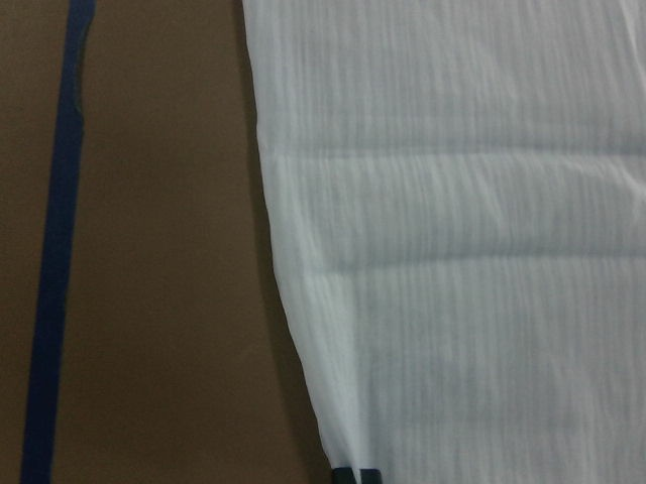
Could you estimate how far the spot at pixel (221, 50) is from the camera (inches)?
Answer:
7.1 in
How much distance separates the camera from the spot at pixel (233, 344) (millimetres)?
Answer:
165 mm
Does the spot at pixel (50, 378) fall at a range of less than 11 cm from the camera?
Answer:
No
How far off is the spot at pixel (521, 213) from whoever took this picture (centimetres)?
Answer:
17.5 cm
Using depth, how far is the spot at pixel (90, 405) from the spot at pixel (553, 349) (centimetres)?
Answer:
16.4 cm
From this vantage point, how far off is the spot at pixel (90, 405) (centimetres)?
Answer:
16.0 cm
